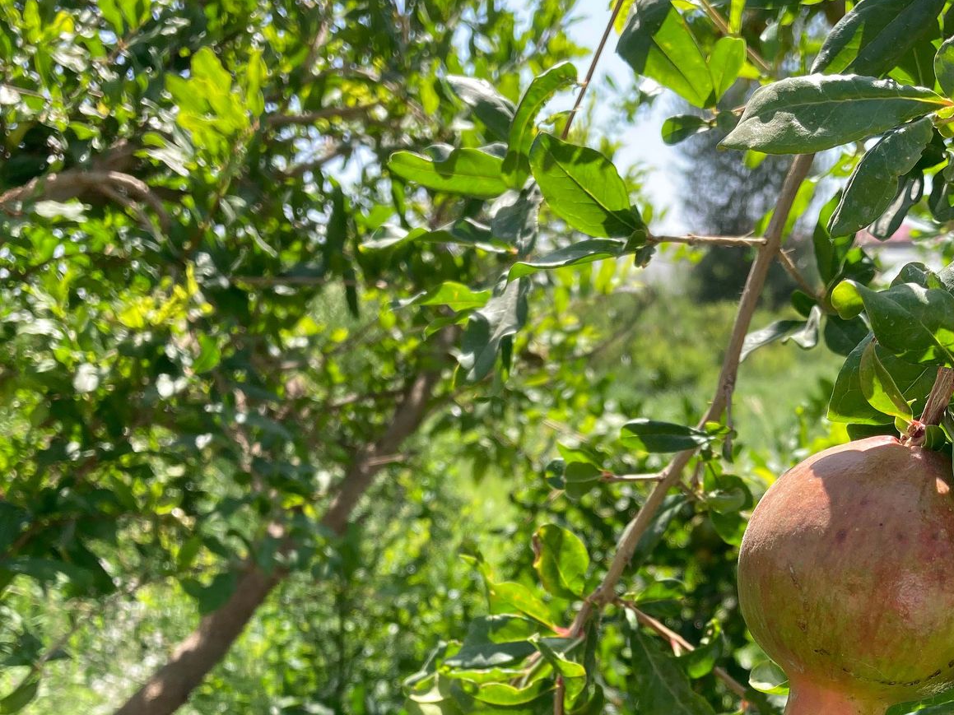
### Depth to the tree branch at column 718, row 399, please. Round it. Reply in plain English.
The camera is 26 in from the tree branch at column 718, row 399.

### For this image, determine the depth of the red-blushed pomegranate at column 867, row 604. Round it. Reply in plain English.
It's 17 in away.

